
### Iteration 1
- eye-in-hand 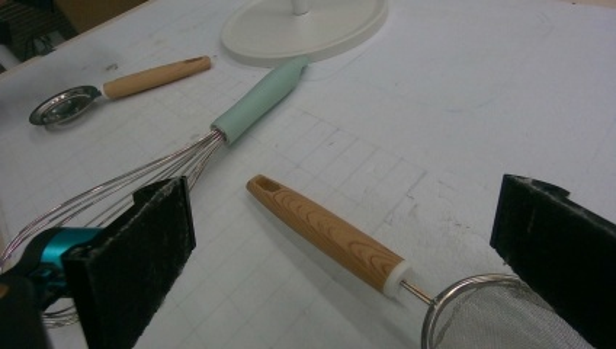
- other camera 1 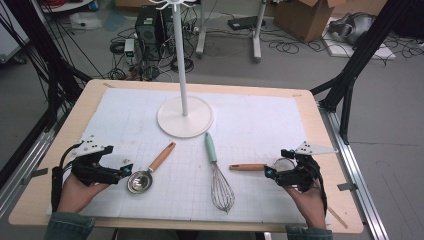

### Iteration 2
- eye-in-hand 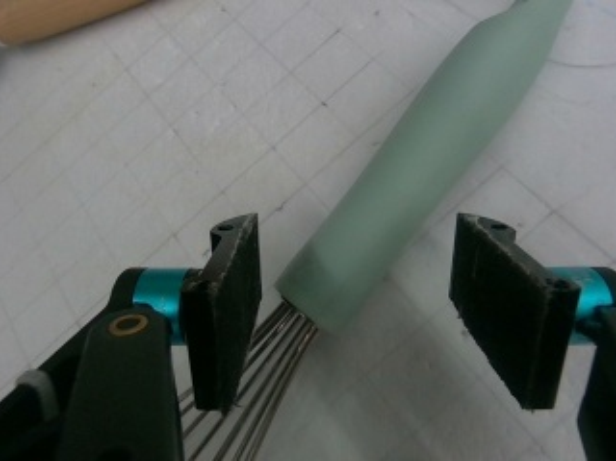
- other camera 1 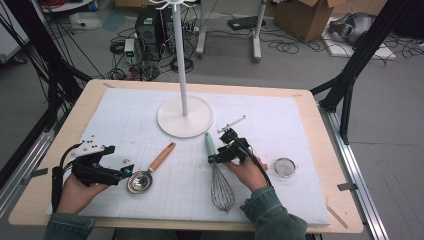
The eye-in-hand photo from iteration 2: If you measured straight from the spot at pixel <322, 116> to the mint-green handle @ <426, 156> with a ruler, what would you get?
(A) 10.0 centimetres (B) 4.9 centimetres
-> (B) 4.9 centimetres
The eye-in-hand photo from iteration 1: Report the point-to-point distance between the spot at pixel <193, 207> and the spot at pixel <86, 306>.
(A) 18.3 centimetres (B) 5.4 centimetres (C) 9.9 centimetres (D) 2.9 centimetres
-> (A) 18.3 centimetres
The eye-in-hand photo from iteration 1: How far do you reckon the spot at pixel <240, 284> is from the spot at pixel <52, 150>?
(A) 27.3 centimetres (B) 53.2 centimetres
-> (A) 27.3 centimetres
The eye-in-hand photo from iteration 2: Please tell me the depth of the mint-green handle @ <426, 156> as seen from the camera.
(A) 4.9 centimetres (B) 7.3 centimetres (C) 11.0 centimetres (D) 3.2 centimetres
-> (C) 11.0 centimetres
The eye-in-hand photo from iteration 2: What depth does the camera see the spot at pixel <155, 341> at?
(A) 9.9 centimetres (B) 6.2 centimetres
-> (B) 6.2 centimetres
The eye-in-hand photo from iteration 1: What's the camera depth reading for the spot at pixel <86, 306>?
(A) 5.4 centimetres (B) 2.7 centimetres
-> (A) 5.4 centimetres
